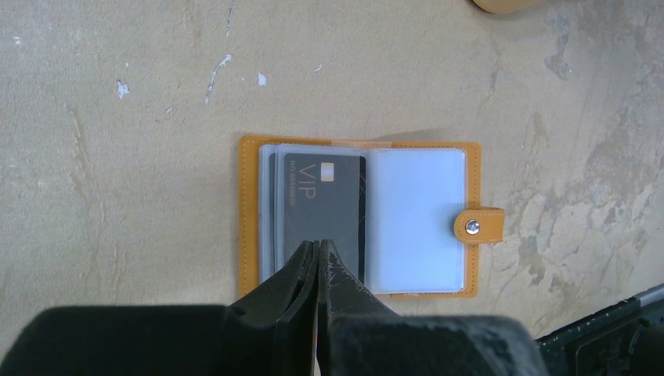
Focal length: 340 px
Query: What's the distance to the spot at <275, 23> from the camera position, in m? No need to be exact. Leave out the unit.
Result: 0.20
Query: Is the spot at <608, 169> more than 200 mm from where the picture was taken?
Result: yes
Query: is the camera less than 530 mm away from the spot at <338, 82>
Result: yes
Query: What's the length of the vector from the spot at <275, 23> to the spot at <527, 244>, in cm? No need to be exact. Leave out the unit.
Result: 27
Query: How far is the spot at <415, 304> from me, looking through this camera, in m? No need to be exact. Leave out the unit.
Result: 0.25
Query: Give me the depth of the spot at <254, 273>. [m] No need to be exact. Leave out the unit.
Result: 0.19
